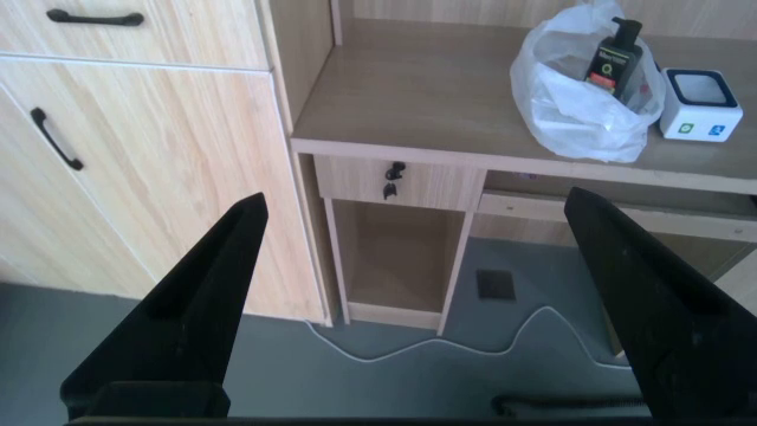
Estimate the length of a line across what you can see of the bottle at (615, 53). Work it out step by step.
True size ≈ 6.8 cm
Opposite edges: (599, 45), (637, 64)
Size in the image = sqrt((637 - 599)^2 + (64 - 45)^2) = 42 px
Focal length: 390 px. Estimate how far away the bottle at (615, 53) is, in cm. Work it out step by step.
Depth = focal length * true size / size in the image = 390 * 6.8 / 42 = 63.1 cm
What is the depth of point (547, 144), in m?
0.600
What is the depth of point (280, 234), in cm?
79.8
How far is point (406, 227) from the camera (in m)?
1.197
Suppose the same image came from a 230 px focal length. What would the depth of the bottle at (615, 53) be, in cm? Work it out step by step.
Depth = focal length * true size / size in the image = 230 * 6.8 / 42 = 37.2 cm
